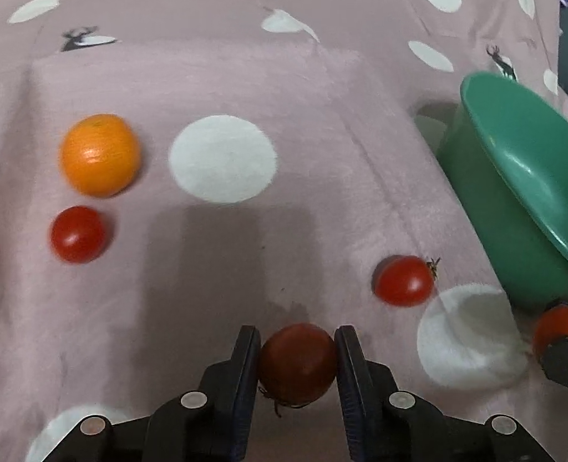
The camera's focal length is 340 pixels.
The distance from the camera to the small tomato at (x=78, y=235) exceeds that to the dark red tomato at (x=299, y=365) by 4 centimetres.
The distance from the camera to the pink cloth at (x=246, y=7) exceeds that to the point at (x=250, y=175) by 12 centimetres.
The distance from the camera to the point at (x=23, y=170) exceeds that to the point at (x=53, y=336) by 3 centimetres.
